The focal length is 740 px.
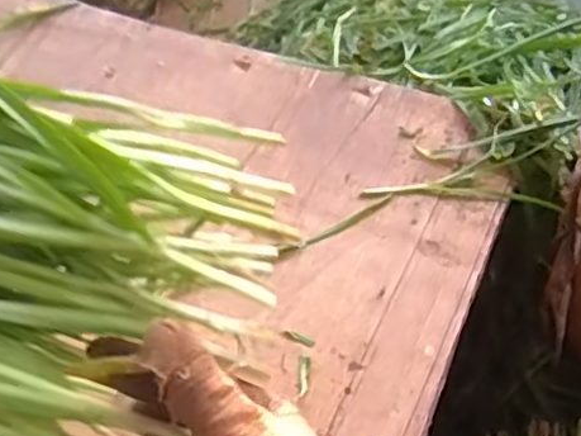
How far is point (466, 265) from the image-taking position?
2.009ft

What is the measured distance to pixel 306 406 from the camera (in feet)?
1.828

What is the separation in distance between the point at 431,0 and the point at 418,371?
0.580m

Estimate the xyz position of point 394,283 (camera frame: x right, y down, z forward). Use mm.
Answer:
(89, 55, 610)

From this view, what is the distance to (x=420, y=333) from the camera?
57.9 cm

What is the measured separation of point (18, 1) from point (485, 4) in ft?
1.741

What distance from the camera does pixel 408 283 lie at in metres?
0.608

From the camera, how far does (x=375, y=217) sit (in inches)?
25.73

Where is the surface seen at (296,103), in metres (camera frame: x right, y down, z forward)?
(0.013, -0.109, 0.751)

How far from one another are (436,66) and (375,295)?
34.0 cm

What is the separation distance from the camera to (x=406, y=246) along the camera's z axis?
0.631 m

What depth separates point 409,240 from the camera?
63.5cm

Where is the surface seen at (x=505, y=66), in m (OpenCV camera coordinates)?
(0.233, -0.160, 0.782)

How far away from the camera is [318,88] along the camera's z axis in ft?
2.485

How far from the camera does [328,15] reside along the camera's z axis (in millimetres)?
1123

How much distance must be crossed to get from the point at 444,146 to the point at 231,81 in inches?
8.95
